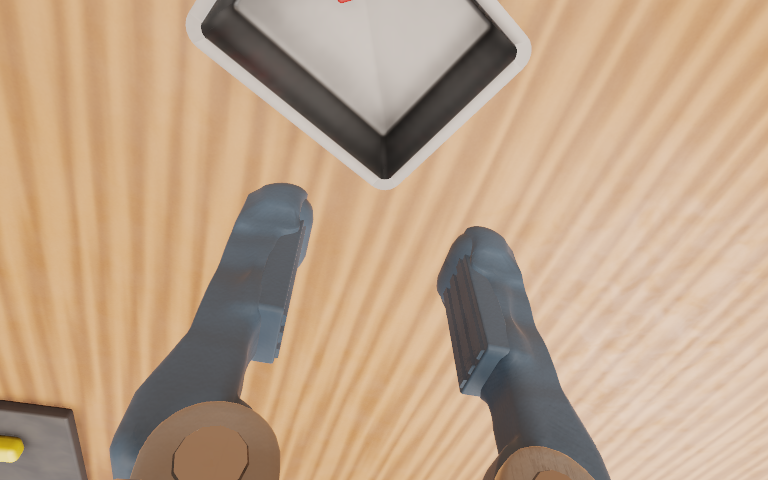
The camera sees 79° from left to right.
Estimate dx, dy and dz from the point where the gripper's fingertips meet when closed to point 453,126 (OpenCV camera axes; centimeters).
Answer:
(4.9, -7.9, 19.4)

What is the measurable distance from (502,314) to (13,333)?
0.65 meters

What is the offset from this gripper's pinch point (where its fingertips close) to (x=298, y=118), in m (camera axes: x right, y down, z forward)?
(-0.056, -0.083, 0.189)

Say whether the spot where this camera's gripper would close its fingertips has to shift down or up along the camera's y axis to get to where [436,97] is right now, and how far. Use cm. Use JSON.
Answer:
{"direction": "up", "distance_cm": 11.2}

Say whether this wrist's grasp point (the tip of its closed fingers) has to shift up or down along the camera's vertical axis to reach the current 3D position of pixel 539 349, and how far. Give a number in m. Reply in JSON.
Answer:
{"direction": "down", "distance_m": 0.022}

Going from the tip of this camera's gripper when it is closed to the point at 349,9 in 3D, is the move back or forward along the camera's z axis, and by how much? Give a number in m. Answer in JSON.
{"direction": "forward", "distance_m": 0.220}

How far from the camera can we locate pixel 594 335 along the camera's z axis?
1.850 feet

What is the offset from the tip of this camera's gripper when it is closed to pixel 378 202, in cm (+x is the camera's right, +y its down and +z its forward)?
(-0.4, -3.7, 32.4)

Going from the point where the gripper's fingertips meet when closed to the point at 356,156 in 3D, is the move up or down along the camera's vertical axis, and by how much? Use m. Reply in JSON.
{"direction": "up", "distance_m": 0.061}

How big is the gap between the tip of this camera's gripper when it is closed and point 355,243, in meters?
0.35

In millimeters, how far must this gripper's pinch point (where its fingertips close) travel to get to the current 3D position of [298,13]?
285

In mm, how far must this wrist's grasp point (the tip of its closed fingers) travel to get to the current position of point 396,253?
362

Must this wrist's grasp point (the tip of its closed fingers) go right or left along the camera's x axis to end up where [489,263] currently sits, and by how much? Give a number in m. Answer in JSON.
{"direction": "right", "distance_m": 0.027}

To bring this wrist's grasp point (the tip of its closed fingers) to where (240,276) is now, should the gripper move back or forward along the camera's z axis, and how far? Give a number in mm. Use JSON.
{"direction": "back", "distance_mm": 33}

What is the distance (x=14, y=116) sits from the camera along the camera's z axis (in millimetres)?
391

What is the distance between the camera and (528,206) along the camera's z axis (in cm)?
45.2

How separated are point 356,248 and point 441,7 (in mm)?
238

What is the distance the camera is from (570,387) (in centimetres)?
62.5

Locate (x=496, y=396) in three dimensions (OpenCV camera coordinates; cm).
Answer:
(2.3, 3.2, 9.4)

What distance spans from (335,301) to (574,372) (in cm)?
33.2
